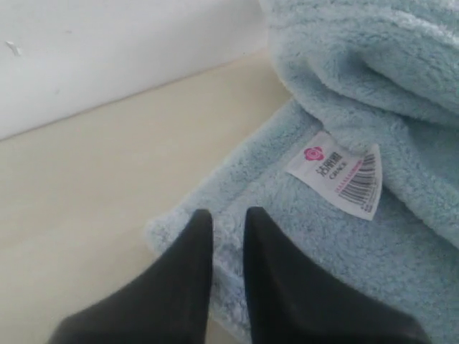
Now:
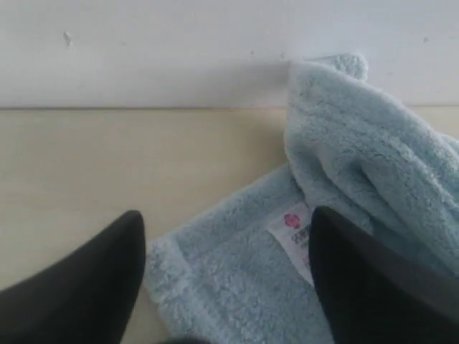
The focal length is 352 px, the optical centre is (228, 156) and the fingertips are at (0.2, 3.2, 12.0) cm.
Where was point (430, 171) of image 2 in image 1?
[445, 30]
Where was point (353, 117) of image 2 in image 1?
[328, 7]
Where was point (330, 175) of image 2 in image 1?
[331, 86]
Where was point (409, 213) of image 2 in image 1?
[439, 91]
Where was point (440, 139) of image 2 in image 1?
out of view
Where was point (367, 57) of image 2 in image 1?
out of view
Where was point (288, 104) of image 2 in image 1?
[266, 30]
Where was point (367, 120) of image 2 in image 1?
[346, 3]
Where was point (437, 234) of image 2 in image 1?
out of view
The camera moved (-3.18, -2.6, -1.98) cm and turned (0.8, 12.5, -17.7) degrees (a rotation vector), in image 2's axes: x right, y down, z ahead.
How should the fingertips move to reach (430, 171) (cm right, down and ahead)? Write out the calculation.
Same point in image 1: (445, 30)
Lens distortion: small
With the camera's turn undone = (445, 30) rotated by (-0.8, -12.5, 17.7) degrees = (374, 102)
Shift in y = 102 − 171 = -69 px
Pixels from centre = 102 − 156 = -54 px
Depth = (focal length × move down − pixels from centre × move ahead) ÷ shift = (352 × (-2.6) − (-54) × (-1.98)) ÷ (-69) = (-915.2 − 106.92) ÷ (-69) = -1022.12 ÷ (-69) = 14.8 cm
Right of the camera = (x − centre x) × depth ÷ focal length = (430 − 228) × 14.8 ÷ 352 = 8.5 cm
Down from the camera = (y − centre y) × depth ÷ focal length = (171 − 156) × 14.8 ÷ 352 = 0.6 cm
From the fingertips = (right, down, depth) − fingertips = (8.5, 0.6, 14.8) − (0.2, 3.2, 12.0) = (8.3, -2.6, 2.8) cm
Between the fingers? no
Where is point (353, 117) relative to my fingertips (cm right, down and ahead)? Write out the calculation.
Same point in image 1: (328, 7)
Lens distortion: small
With the camera's turn undone = (328, 7) rotated by (-0.8, -12.5, 17.7) degrees = (287, 44)
Shift in y = 44 − 117 = -73 px
Pixels from centre = 44 − 156 = -112 px
Depth = (focal length × move down − pixels from centre × move ahead) ÷ shift = (352 × (-2.6) − (-112) × (-1.98)) ÷ (-73) = (-915.2 − 221.76) ÷ (-73) = -1136.96 ÷ (-73) = 15.6 cm
Right of the camera = (x − centre x) × depth ÷ focal length = (353 − 228) × 15.6 ÷ 352 = 5.5 cm
Down from the camera = (y − centre y) × depth ÷ focal length = (117 − 156) × 15.6 ÷ 352 = -1.7 cm
From the fingertips = (right, down, depth) − fingertips = (5.5, -1.7, 15.6) − (0.2, 3.2, 12.0) = (5.3, -4.9, 3.6) cm
Between the fingers? no
